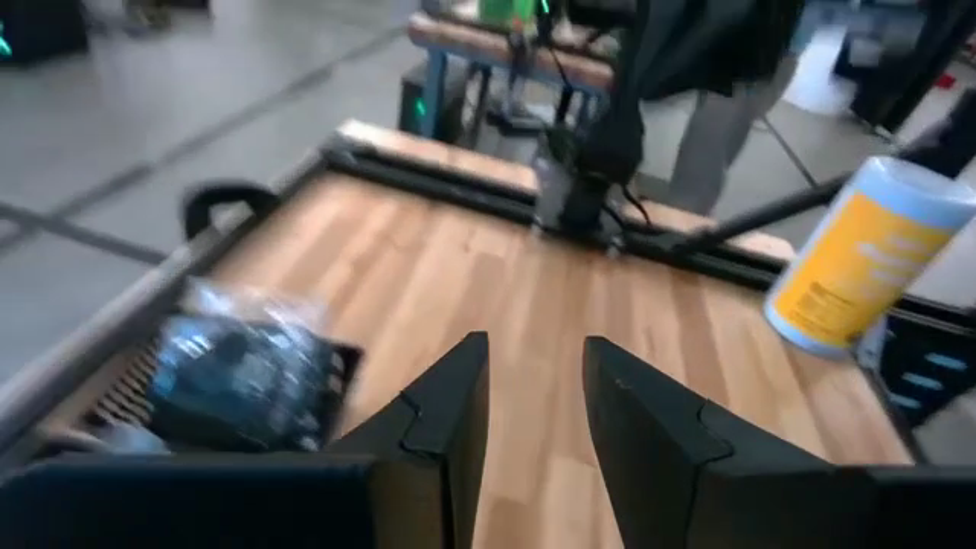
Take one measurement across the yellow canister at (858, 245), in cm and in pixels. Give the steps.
Actual size ≈ 11.1 cm
Endpoints: (825, 215), (904, 287)
Size in the image = sqrt((904 - 825)^2 + (287 - 215)^2) = 107 px
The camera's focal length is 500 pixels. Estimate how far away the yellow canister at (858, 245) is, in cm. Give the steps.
Depth = focal length * actual size / size in the image = 500 * 11.1 / 107 = 51.9 cm
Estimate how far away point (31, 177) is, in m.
2.04
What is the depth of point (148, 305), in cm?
44.3
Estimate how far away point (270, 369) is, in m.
0.36
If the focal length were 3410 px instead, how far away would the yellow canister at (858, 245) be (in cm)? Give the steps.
Depth = focal length * actual size / size in the image = 3410 * 11.1 / 107 = 353.7 cm
